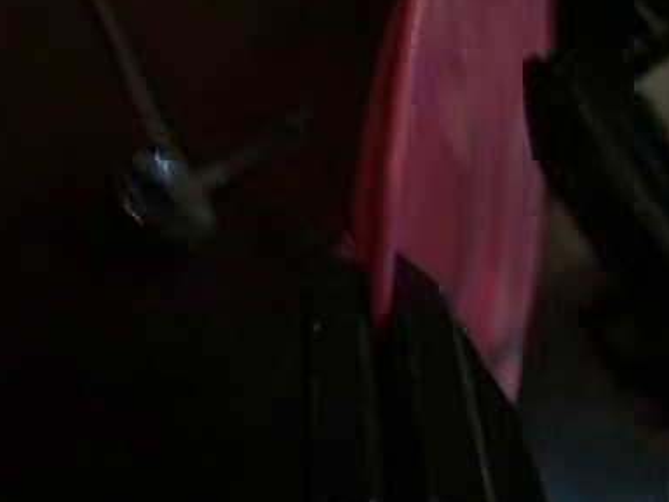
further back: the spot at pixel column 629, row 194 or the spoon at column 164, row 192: The spoon at column 164, row 192
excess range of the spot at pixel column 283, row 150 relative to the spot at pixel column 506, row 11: 0.17 metres
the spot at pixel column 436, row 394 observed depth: 0.08 metres
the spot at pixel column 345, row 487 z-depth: 0.07 metres
